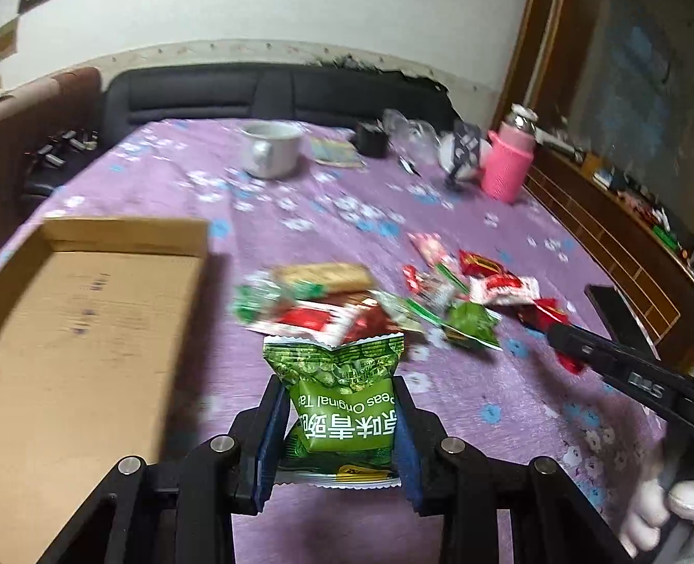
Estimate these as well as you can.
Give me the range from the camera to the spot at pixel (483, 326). 232 mm
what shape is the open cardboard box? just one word rectangular
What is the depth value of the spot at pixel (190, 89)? 1153 mm
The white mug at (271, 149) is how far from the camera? 371 mm
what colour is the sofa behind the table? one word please black
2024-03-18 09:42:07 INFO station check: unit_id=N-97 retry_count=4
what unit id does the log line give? the unit id in the log line is N-97.
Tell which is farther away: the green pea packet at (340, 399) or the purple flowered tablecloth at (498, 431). the purple flowered tablecloth
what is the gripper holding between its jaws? a green snack packet
